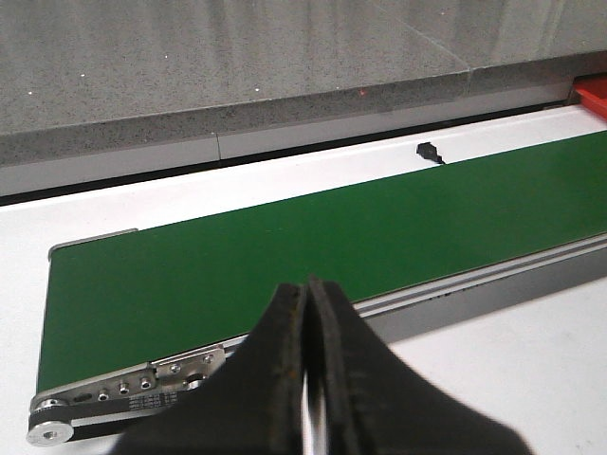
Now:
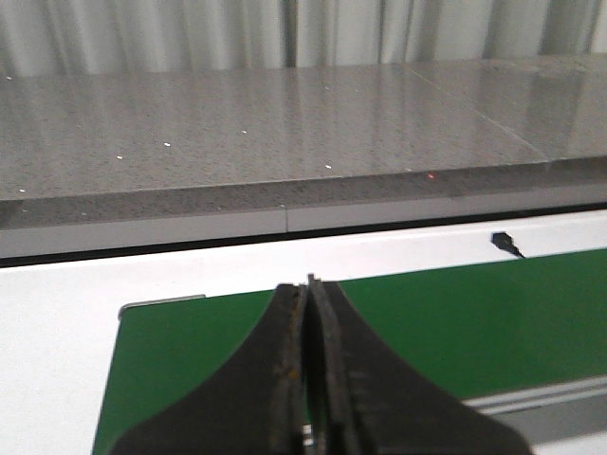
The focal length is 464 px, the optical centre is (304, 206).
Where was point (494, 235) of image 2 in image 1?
[419, 146]
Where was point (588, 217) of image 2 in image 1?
[509, 124]
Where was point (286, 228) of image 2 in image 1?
[219, 156]
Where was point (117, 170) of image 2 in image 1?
[28, 107]
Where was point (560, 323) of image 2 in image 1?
[474, 223]
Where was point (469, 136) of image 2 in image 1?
[397, 50]
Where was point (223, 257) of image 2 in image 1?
[156, 190]
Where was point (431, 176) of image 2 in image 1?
[360, 93]
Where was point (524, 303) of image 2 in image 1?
[443, 208]
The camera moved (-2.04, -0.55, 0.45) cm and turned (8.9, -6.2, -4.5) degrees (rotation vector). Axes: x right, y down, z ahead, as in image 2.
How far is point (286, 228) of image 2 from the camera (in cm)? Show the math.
Match in image 1: (219, 156)
Lens distortion: small
With the camera's turn undone = (219, 156) rotated by (-8.9, 6.2, 4.5) degrees = (272, 224)
Shift in x = 272 - 286 = -14 px
Pixels from centre = 272 - 304 = -32 px
Depth = (focal length * move right - pixels from centre * move ahead) / shift = (464 * (-2.04) - (-32) * 0.45) / (-14) = (-946.56 - (-14.4)) / (-14) = -932.16 / (-14) = 66.6 cm
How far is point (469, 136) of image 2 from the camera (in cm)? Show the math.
Match in image 1: (397, 50)
Lens distortion: small
With the camera's turn undone = (397, 50) rotated by (-8.9, 6.2, 4.5) degrees = (455, 133)
Shift in x = 455 - 469 = -14 px
Pixels from centre = 455 - 304 = 151 px
Depth = (focal length * move right - pixels from centre * move ahead) / shift = (464 * (-2.04) - 151 * 0.45) / (-14) = (-946.56 - 67.95) / (-14) = -1014.51 / (-14) = 72.5 cm
